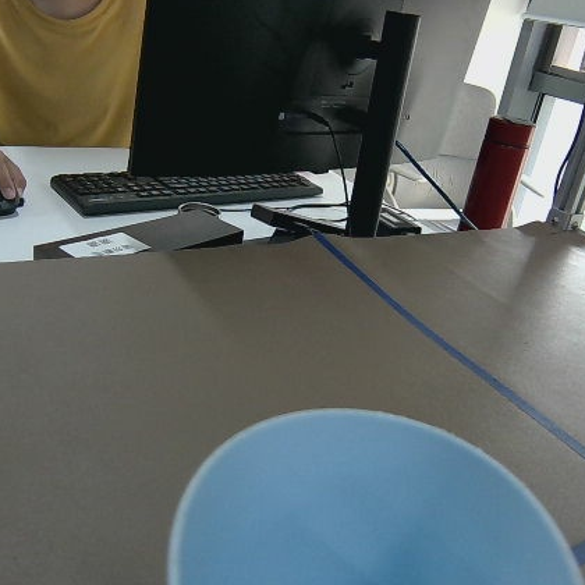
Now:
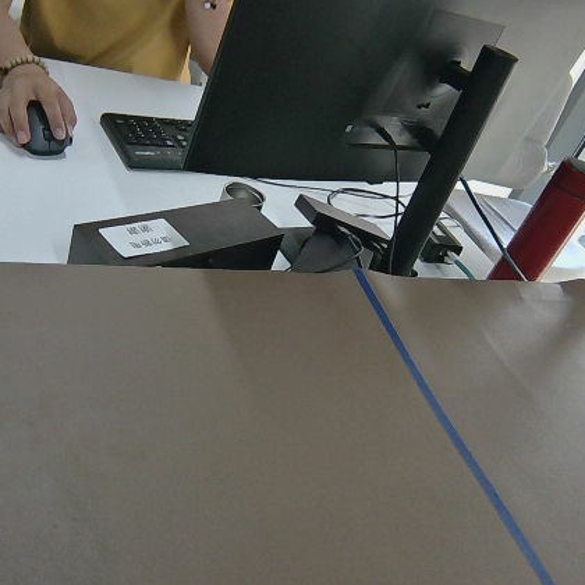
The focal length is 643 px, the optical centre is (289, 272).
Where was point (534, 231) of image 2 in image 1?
[482, 189]
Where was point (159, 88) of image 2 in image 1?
[105, 153]
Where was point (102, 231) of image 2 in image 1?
[62, 248]
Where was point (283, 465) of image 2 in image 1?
[274, 381]
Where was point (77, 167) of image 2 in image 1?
[32, 221]
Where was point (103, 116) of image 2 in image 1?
[53, 179]
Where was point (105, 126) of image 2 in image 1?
[55, 187]
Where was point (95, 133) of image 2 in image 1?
[46, 194]
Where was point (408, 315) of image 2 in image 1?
[376, 263]
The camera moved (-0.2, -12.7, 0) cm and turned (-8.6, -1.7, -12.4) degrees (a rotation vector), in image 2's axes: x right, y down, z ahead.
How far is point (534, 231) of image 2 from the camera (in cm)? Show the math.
Same point in image 1: (482, 189)
Lens distortion: small
Without the rotation = (482, 189) rotated by (8.6, 1.7, 12.4) degrees = (533, 135)
Parallax in y = 135 - 231 = -96 px
Pixels from centre = 135 - 272 = -137 px
Depth = (focal length * move down - pixels from centre * move ahead) / parallax = (643 * (-12.7) - (-137) * 0) / (-96) = (-8166.1 - 0) / (-96) = -8166.1 / (-96) = 85.1 cm
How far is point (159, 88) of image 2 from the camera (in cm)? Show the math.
Same point in image 1: (105, 153)
Lens distortion: small
Without the rotation = (105, 153) rotated by (8.6, 1.7, 12.4) degrees = (159, 15)
Parallax in y = 15 - 88 = -73 px
Pixels from centre = 15 - 272 = -257 px
Depth = (focal length * move down - pixels from centre * move ahead) / parallax = (643 * (-12.7) - (-257) * 0) / (-73) = (-8166.1 - 0) / (-73) = -8166.1 / (-73) = 111.9 cm
